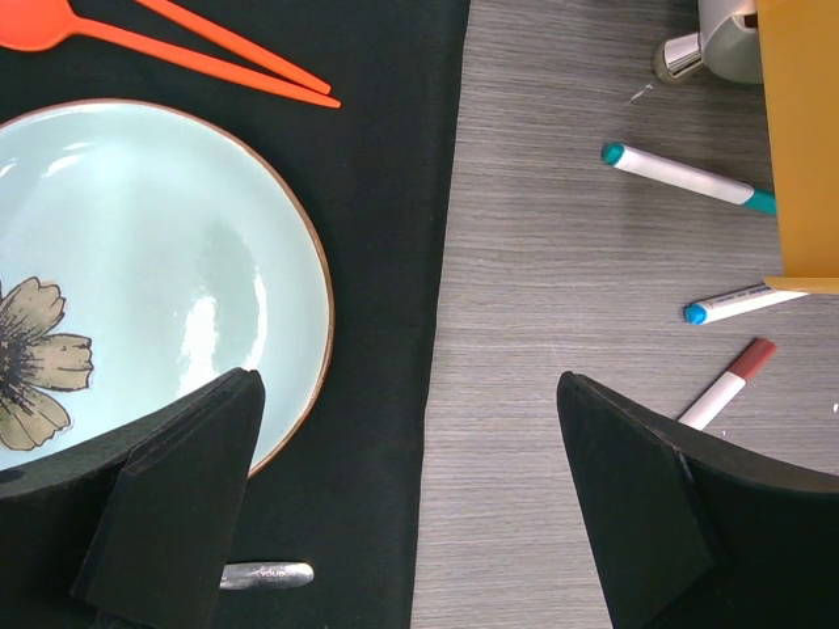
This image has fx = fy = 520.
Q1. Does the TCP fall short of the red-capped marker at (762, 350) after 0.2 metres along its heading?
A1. Nope

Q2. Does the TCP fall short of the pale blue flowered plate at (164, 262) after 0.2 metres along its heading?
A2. Nope

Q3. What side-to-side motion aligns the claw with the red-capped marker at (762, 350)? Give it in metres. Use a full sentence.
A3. In the left-right direction, the red-capped marker at (762, 350) is displaced from the claw by 0.215 metres right.

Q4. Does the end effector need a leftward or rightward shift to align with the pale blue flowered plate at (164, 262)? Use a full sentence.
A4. Relative to the gripper, the pale blue flowered plate at (164, 262) is on the left.

